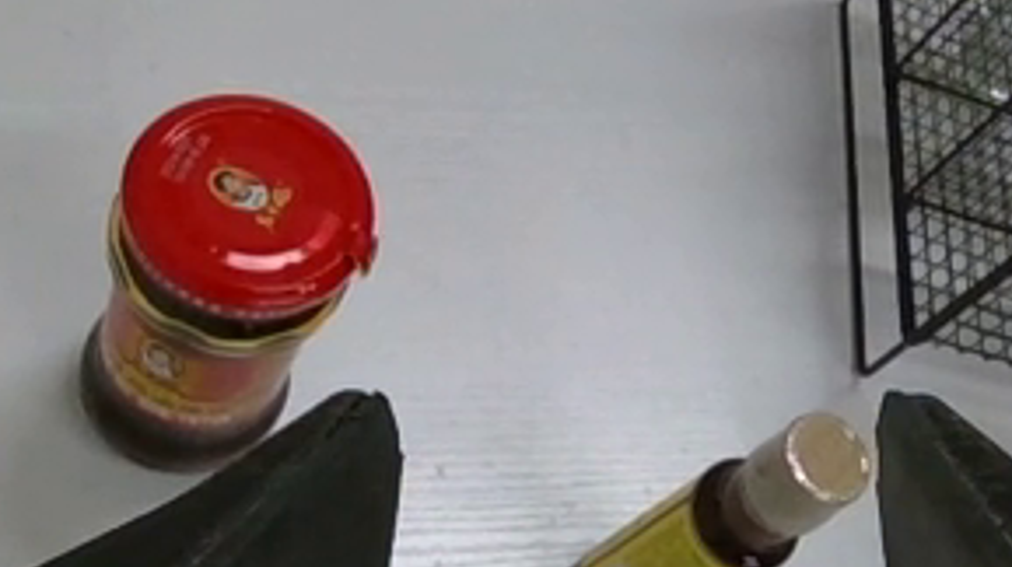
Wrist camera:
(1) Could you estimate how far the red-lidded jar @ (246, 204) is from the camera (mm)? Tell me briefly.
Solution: Somewhere near 355 mm.
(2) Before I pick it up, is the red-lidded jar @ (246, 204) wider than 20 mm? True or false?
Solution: True
